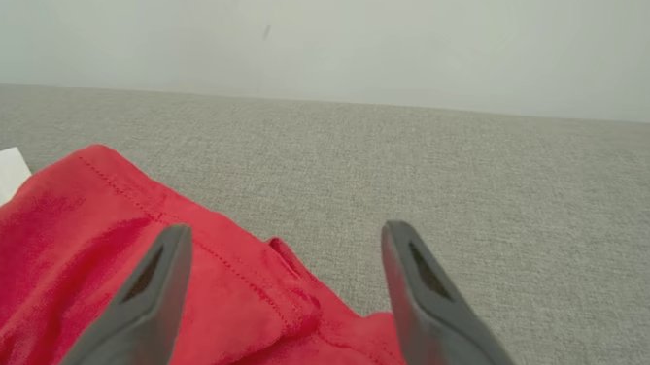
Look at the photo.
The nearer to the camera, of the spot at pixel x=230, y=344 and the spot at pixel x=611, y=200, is the spot at pixel x=230, y=344.
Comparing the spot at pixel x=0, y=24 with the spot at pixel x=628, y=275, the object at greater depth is the spot at pixel x=0, y=24.
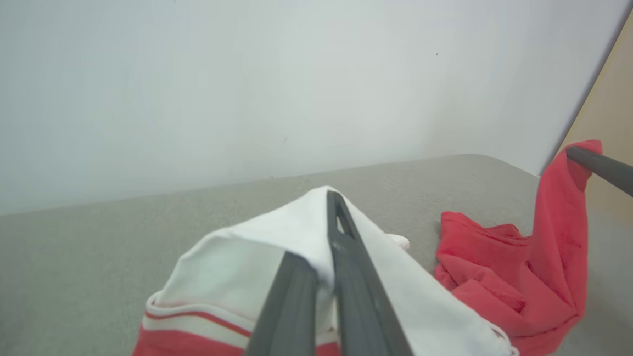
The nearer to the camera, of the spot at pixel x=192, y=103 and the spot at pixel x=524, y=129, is the spot at pixel x=192, y=103.
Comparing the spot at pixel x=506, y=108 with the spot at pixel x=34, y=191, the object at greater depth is the spot at pixel x=506, y=108.
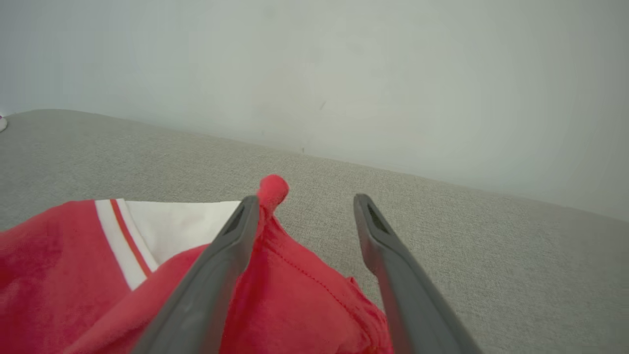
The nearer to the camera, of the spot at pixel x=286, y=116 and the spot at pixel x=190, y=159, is the spot at pixel x=190, y=159.
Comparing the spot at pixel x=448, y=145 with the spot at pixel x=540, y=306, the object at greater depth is the spot at pixel x=448, y=145.
